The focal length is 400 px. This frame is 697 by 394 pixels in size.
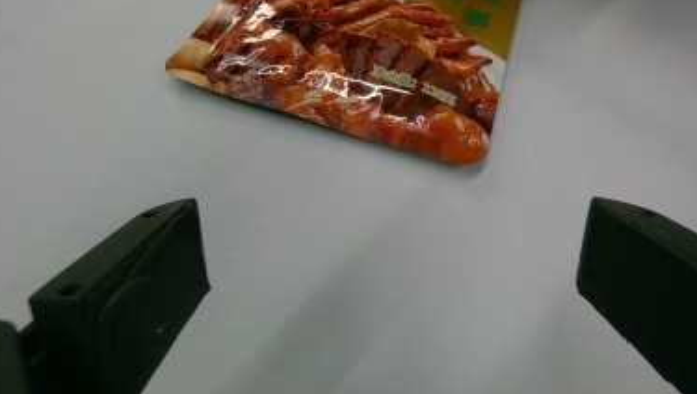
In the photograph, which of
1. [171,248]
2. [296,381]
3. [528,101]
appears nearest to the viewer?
[171,248]

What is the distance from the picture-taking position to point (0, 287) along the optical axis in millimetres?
160

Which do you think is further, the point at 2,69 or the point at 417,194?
the point at 2,69

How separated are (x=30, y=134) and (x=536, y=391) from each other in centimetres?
24.7

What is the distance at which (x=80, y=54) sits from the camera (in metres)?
0.215

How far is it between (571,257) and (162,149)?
0.189 meters

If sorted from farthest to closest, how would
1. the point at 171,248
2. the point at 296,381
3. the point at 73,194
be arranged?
the point at 73,194 > the point at 296,381 > the point at 171,248

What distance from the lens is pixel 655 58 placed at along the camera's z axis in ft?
0.723

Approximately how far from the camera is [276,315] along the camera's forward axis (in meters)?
0.157

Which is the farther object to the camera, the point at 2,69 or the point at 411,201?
the point at 2,69

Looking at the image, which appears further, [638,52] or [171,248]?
[638,52]

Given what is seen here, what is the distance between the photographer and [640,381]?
0.487 ft

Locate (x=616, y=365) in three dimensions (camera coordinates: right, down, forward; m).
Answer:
(0.100, 0.063, 0.151)

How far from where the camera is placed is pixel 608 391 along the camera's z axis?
5.78 inches

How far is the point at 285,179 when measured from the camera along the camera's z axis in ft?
0.602

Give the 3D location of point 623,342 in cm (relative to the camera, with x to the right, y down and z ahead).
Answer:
(10.6, 5.6, 15.4)

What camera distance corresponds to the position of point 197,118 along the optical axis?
19.8 centimetres

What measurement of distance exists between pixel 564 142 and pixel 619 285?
0.129 m

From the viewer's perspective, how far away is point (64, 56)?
0.214 m

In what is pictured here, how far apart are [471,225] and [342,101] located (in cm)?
8.2

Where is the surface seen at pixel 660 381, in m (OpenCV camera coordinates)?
(0.115, 0.068, 0.149)

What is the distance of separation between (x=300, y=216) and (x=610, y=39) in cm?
20.4

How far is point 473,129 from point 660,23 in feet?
0.501
